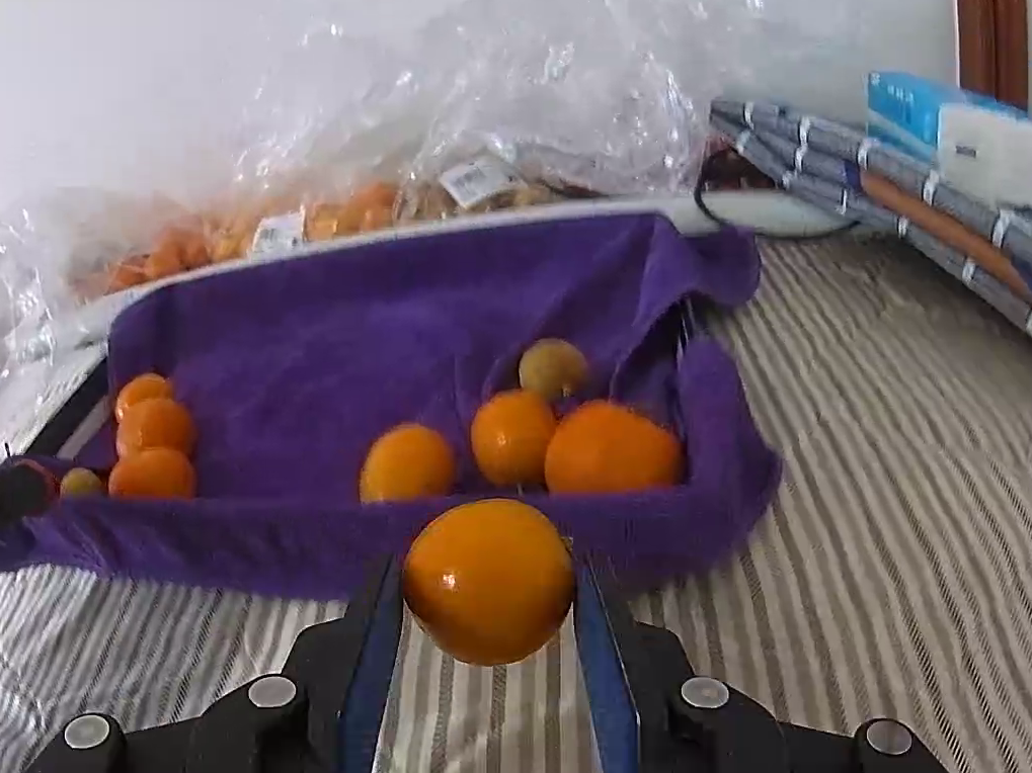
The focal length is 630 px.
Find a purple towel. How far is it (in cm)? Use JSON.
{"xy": [293, 363], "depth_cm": 32.6}
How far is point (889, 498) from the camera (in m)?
0.187
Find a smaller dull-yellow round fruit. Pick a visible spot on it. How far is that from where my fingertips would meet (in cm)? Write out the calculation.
Where the fingertips would meet: pixel (492, 588), depth: about 12.9 cm
Smaller dull-yellow round fruit: pixel (552, 368), depth: about 24.4 cm
Forward = object depth - fingertip depth = 24.4 - 12.9 = 11.5 cm
Right of the fingertips: about 2.4 cm
Down from the fingertips: about -5.5 cm
Straight-line distance = sqrt(forward^2 + right^2 + down^2) = sqrt(11.5^2 + 2.4^2 + (-5.5)^2) = 13.0 cm
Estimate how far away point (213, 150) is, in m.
0.486
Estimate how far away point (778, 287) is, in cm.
30.4
